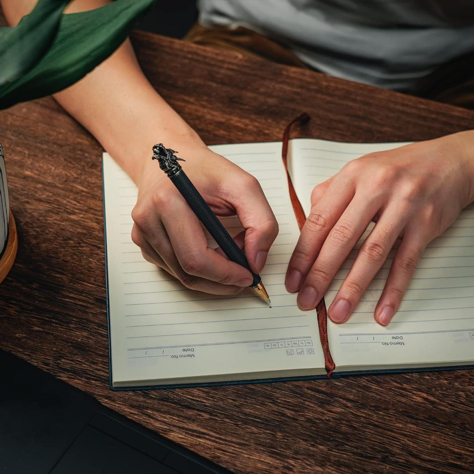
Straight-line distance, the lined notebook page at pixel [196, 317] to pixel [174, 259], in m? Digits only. 0.041
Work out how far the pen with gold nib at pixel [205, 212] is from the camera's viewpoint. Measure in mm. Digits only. 443
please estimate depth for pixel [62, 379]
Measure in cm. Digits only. 44.0
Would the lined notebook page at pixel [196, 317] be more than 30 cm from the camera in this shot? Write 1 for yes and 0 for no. 1
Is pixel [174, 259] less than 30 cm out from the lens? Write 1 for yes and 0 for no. 0
